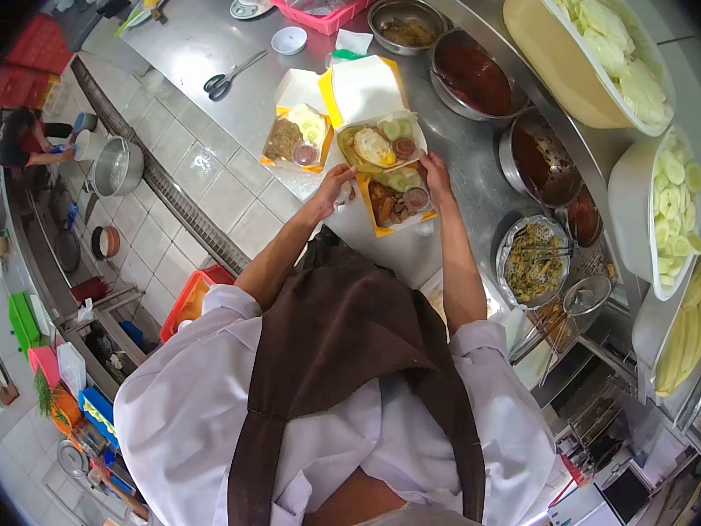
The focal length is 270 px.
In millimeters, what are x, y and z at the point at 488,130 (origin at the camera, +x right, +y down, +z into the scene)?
(376, -368, 607)

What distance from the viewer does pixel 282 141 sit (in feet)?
1.97

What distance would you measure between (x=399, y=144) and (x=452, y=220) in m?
0.22

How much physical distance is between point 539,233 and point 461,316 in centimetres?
40.5

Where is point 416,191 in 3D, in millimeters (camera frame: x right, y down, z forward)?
(158, -173, 618)

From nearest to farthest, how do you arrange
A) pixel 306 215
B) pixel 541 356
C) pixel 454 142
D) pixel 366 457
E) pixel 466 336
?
pixel 366 457, pixel 466 336, pixel 306 215, pixel 454 142, pixel 541 356

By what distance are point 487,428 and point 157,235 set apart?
1983 millimetres

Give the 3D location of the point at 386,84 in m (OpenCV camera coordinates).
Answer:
(0.075, -0.386, 0.487)

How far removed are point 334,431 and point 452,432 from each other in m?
0.10

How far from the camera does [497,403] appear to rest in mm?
200

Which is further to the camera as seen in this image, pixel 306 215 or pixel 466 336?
pixel 306 215

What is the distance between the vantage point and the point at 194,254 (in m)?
1.55

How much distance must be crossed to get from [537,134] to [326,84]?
23.58 inches

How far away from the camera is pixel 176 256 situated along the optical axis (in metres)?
1.53

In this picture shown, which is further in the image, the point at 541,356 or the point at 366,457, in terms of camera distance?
the point at 541,356

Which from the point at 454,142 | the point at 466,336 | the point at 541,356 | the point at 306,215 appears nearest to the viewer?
the point at 466,336

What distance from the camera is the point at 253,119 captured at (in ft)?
2.05

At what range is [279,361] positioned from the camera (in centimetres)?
21.2

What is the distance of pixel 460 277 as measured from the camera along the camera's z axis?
465mm

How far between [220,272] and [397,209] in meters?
1.31

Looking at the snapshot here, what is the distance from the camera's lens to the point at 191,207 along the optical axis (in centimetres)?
153.0

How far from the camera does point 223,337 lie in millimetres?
218
